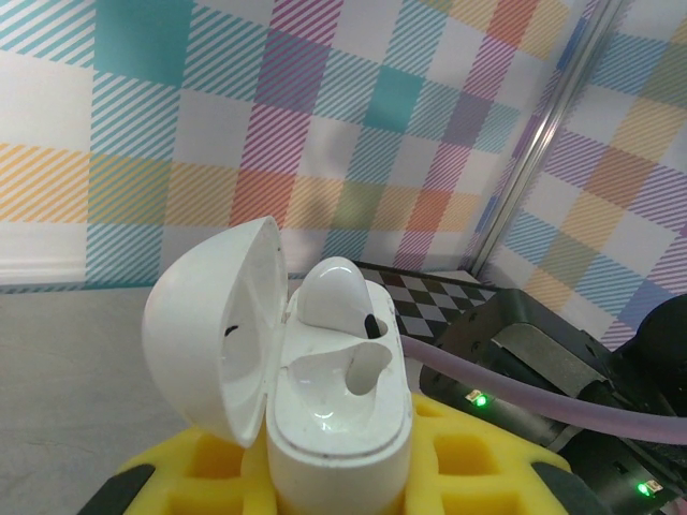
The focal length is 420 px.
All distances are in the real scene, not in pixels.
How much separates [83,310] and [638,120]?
35.60 inches

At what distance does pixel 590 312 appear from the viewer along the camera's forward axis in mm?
796

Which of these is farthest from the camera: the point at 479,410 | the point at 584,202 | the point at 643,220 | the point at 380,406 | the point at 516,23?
the point at 584,202

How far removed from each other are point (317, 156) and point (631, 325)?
627mm

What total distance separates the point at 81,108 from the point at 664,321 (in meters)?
0.522

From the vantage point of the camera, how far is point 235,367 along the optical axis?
6.1 cm

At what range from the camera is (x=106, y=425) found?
0.371m

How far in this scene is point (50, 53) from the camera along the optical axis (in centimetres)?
40.1

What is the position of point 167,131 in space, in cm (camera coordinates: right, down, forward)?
(-19.9, -15.0, 49.2)

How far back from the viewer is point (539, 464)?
2.36 inches

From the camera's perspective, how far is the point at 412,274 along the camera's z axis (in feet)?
2.408

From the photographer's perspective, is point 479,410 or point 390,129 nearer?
point 479,410

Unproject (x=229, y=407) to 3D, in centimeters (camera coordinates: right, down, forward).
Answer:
(-1.4, 2.0, 5.6)

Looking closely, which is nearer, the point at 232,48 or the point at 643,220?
the point at 232,48

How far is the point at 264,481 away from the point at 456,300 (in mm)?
675

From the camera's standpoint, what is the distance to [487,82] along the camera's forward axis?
0.715 m

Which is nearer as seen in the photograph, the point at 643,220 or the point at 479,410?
the point at 479,410

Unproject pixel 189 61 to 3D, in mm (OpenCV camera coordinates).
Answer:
(-165, -220, 466)

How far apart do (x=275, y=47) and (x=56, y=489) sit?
490mm

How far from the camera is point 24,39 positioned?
387 mm

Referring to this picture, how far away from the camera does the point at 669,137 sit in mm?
693

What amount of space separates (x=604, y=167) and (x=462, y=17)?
0.393m

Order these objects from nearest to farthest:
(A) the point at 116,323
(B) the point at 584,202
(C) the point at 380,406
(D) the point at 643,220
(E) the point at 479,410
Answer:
(C) the point at 380,406, (E) the point at 479,410, (A) the point at 116,323, (D) the point at 643,220, (B) the point at 584,202
